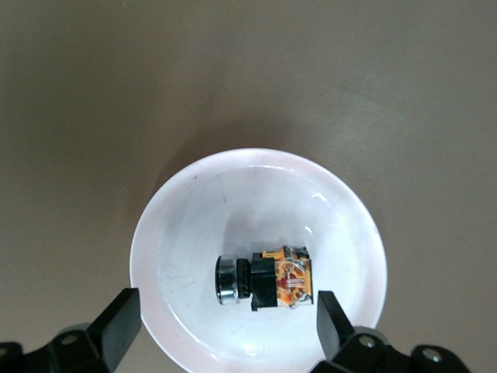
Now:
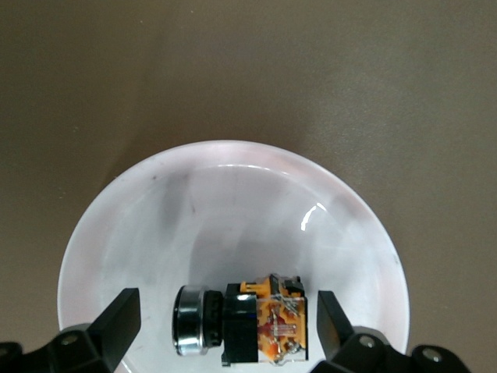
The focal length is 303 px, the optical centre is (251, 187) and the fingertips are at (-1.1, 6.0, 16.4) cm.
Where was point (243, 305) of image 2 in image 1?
[265, 266]
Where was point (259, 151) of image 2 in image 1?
[273, 155]
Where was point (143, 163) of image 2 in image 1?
[187, 167]
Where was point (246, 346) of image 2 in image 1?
[269, 295]
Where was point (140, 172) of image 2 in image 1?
[185, 174]
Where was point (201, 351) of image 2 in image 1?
[236, 301]
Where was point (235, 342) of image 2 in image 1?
[260, 293]
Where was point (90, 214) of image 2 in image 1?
[150, 206]
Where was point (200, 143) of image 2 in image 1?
[228, 151]
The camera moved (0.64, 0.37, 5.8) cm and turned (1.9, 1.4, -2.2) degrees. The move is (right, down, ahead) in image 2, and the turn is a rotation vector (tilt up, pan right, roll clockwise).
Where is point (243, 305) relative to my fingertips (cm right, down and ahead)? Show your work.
Match in image 1: (265, 266)
Lens distortion: small
Corrected for the turn = (265, 266) rotated by (-1.9, -1.4, 2.2) degrees = (254, 277)
Parallax in y = 277 - 305 = -28 px
Pixels from centre = 277 - 187 = 90 px
Depth = (focal length * move down - pixels from centre * move ahead) / parallax = (303 * 0.37 - 90 * 5.8) / (-28) = (112.11 - 522) / (-28) = -409.89 / (-28) = 14.6 cm
Right of the camera = (x - centre x) * depth / focal length = (243 - 251) * 14.6 / 303 = -0.4 cm
Down from the camera = (y - centre y) * depth / focal length = (305 - 187) * 14.6 / 303 = 5.7 cm
From the fingertips = (right, down, depth) - fingertips = (-0.4, 5.7, 14.6) - (-1.1, 6.0, 16.4) = (0.7, -0.3, -1.8) cm
If I closed now, would that point be between the fingertips? yes
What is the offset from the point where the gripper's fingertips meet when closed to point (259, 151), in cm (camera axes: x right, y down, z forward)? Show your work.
Match in image 1: (273, 155)
Lens distortion: small
Corrected for the turn = (273, 155) rotated by (-1.9, -1.4, 2.2) degrees = (267, 166)
Parallax in y = 166 - 151 = 15 px
Pixels from centre = 166 - 187 = -21 px
Depth = (focal length * move down - pixels from centre * move ahead) / parallax = (303 * 0.37 - (-21) * 5.8) / 15 = (112.11 - (-121.8)) / 15 = 233.91 / 15 = 15.6 cm
Right of the camera = (x - centre x) * depth / focal length = (259 - 251) * 15.6 / 303 = 0.4 cm
Down from the camera = (y - centre y) * depth / focal length = (151 - 187) * 15.6 / 303 = -1.9 cm
From the fingertips = (right, down, depth) - fingertips = (0.4, -1.9, 15.6) - (-1.1, 6.0, 16.4) = (1.5, -7.9, -0.8) cm
If I closed now, would that point be between the fingertips? no
